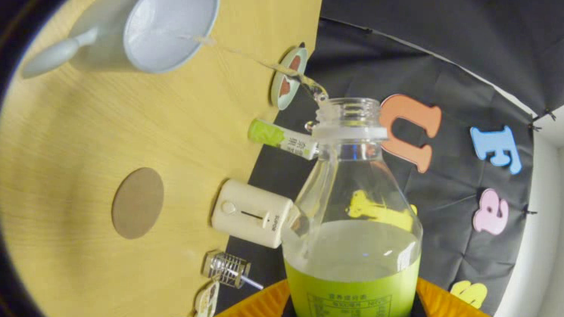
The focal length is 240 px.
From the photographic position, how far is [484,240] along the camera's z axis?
0.75m

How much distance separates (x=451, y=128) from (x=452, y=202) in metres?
0.38

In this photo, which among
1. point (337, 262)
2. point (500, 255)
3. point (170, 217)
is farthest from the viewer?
point (500, 255)

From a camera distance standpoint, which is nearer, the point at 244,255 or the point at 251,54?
the point at 251,54

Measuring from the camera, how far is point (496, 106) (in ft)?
2.91

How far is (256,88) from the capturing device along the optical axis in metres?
0.63

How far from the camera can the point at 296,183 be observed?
812mm

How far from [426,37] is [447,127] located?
1.634ft

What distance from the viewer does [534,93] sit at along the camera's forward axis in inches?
28.68

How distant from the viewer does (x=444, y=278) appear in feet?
2.36

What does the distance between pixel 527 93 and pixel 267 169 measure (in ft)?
4.64

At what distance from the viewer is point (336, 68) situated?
0.89 m

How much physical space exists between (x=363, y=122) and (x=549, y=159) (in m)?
2.20

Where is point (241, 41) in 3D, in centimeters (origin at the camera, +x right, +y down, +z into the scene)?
(-10.2, -26.7, 43.8)

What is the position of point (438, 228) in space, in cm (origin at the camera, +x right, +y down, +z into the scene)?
(60.1, 31.5, 77.4)

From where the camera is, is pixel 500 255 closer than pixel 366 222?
No

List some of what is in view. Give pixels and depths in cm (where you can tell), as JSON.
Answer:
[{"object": "round patterned disc", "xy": [286, 83]}, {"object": "green tube", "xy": [281, 138], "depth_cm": 60.3}, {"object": "white cup", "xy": [157, 23]}, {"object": "table", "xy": [78, 151]}, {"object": "thin stream", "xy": [244, 57], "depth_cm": 49.4}, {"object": "round brown coaster", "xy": [137, 203]}]

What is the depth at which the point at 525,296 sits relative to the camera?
2.454ft
